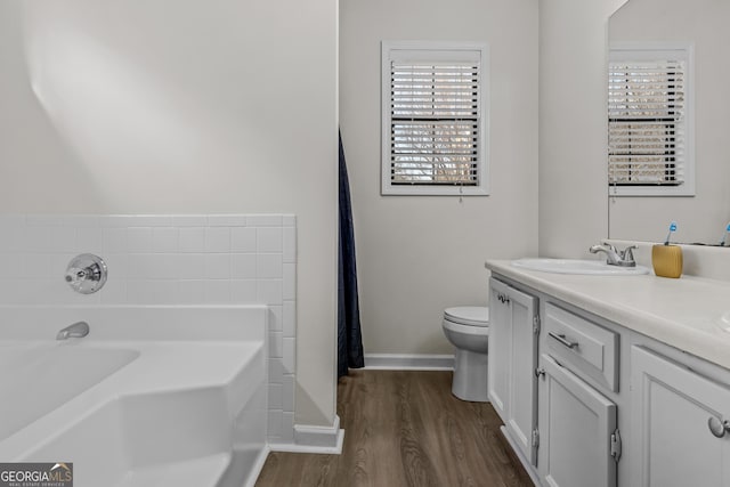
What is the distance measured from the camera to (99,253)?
1.81m

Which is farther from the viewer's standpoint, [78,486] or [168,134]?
[168,134]

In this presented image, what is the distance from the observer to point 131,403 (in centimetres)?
118

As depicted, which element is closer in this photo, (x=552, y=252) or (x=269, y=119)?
(x=269, y=119)

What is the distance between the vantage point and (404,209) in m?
2.82

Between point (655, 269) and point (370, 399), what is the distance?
5.05 ft

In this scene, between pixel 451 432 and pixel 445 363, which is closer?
pixel 451 432

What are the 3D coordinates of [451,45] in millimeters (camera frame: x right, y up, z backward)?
(580, 1336, -2775)

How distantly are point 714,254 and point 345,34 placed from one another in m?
2.41

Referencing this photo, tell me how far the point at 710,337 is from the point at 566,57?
7.38 feet

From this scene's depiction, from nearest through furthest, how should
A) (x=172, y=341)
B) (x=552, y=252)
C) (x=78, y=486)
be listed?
1. (x=78, y=486)
2. (x=172, y=341)
3. (x=552, y=252)

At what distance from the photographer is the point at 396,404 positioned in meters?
2.27

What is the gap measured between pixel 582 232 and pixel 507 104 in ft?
3.50

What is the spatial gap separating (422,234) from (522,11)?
1.65m

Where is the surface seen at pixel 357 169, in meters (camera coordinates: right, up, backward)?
(-0.05, 0.51, -2.82)

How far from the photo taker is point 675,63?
1.52 m

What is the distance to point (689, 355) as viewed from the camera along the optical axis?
71 cm

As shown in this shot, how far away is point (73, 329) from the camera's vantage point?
1.74 meters

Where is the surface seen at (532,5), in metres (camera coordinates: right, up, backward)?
(1.13, 1.62, -2.79)

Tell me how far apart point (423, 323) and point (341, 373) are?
687 mm

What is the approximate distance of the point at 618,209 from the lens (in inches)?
75.3

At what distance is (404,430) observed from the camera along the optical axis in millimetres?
1979

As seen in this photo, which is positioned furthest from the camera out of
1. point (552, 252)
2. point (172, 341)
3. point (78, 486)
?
point (552, 252)
